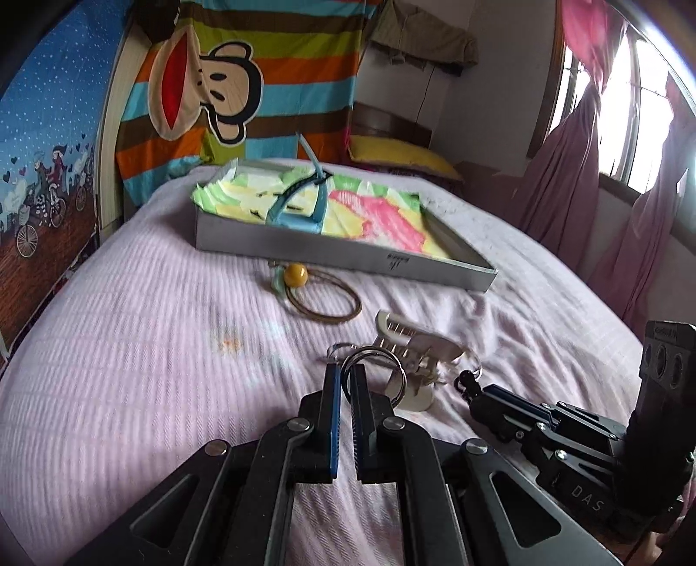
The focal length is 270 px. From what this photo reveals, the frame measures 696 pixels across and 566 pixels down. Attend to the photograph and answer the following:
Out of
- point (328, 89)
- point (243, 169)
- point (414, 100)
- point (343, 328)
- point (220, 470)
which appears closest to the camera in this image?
point (220, 470)

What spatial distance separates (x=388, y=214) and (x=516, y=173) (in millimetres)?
1167

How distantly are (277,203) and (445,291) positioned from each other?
20.0 centimetres

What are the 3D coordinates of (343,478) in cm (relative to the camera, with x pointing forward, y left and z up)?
(9.4, 0.0, -7.2)

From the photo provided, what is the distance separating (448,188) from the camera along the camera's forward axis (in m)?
1.363

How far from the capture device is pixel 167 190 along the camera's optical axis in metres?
0.385

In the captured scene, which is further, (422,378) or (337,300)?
(337,300)

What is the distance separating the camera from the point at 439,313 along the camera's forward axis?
9.90 inches

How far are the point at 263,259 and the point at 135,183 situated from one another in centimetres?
126.5

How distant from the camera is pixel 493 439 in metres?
0.130

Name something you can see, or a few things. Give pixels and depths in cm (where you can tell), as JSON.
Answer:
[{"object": "shallow grey tray", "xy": [348, 254], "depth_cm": 23.4}, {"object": "light blue headband", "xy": [319, 204], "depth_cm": 26.3}, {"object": "yellow bead", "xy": [296, 274], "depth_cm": 19.3}, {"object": "silver bangles", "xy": [374, 361]}]

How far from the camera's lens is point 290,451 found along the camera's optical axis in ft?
0.222

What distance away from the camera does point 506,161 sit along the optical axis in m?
1.118

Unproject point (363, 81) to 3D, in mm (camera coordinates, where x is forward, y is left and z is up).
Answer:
(1320, -129, 1464)

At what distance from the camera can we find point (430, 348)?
142mm

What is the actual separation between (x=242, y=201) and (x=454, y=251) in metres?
0.318

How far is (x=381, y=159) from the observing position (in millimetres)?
1184

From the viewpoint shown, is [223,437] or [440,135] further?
[440,135]
